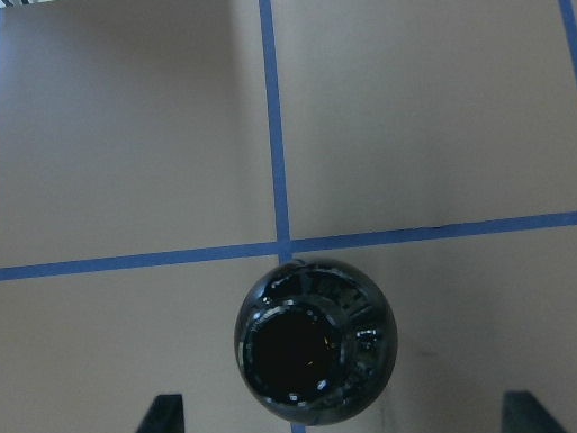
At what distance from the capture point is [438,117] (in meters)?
0.40

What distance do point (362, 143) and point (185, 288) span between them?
0.18 m

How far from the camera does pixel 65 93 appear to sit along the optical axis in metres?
0.44

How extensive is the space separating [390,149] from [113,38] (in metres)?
0.25

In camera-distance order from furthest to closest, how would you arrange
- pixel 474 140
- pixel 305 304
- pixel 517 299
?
pixel 474 140 → pixel 517 299 → pixel 305 304

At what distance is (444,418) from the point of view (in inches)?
13.99

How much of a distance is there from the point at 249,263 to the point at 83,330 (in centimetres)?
13.4

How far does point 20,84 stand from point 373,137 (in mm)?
301

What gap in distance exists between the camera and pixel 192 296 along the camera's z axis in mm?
392

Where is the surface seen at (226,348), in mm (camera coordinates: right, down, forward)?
(-45, 96, 381)

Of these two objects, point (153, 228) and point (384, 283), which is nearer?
point (384, 283)

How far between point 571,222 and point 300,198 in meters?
0.20

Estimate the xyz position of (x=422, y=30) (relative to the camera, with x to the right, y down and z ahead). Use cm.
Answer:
(10.9, -15.1, 41.9)

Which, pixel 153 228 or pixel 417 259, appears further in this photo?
pixel 153 228

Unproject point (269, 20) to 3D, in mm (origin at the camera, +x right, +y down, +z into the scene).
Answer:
(-16, -164, 435)

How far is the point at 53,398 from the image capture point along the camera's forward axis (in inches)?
15.22

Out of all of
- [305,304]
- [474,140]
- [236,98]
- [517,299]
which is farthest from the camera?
[236,98]

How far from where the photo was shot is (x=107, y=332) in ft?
1.29

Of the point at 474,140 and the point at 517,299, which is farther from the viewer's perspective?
the point at 474,140

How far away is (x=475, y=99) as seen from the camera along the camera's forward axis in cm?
40.2

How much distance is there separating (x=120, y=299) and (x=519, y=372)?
0.962 feet

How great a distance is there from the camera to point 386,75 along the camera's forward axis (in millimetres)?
414

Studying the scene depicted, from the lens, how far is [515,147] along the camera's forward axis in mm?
391
